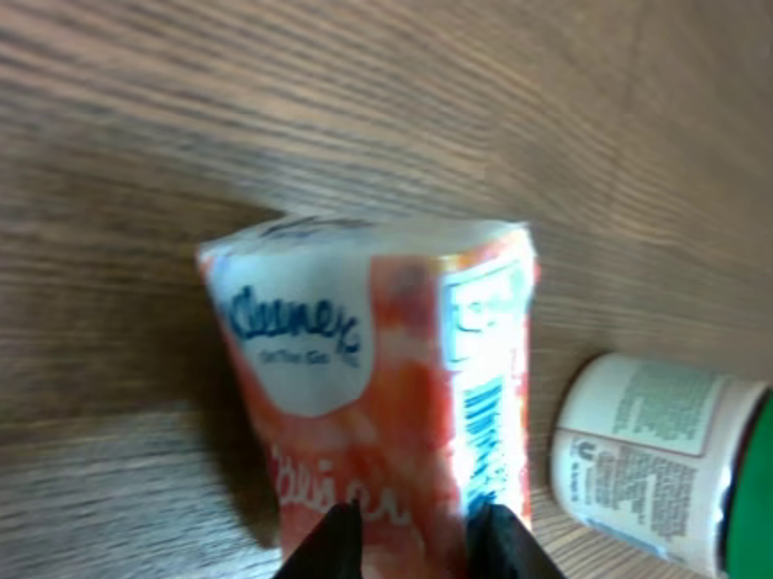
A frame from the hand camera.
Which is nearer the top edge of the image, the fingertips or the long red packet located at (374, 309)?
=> The long red packet located at (374, 309).
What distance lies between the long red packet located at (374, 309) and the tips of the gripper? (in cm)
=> 4.0 cm.
